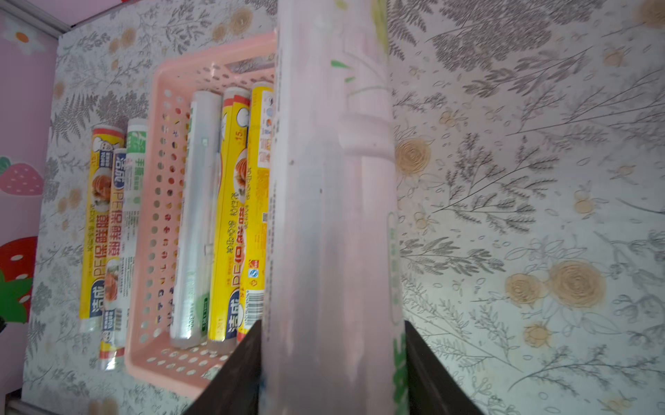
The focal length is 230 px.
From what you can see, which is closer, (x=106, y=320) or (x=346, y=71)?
(x=346, y=71)

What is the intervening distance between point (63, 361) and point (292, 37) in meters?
0.65

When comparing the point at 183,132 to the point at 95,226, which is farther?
the point at 95,226

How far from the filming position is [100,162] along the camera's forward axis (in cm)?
38.4

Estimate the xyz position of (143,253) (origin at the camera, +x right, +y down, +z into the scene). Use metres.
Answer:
(-0.217, 0.054, 0.274)

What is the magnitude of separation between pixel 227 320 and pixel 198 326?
4.4 centimetres

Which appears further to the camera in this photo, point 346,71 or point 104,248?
point 104,248

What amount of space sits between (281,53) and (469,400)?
0.12 m

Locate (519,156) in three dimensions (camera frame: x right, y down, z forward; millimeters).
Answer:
(193, -45, 235)

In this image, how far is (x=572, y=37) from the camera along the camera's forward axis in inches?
9.10

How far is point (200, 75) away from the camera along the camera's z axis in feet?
0.97

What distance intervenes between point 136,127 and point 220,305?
10.99 inches

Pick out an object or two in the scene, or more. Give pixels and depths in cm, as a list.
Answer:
- white green-labelled roll (331, 180): 7.3 cm
- pink basket (158, 215): 29.2 cm

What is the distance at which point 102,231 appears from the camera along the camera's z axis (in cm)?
37.6

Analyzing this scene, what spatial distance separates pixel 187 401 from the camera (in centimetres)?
32.9

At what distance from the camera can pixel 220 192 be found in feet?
0.97

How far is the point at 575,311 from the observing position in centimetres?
21.0

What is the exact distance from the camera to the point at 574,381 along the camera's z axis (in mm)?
206
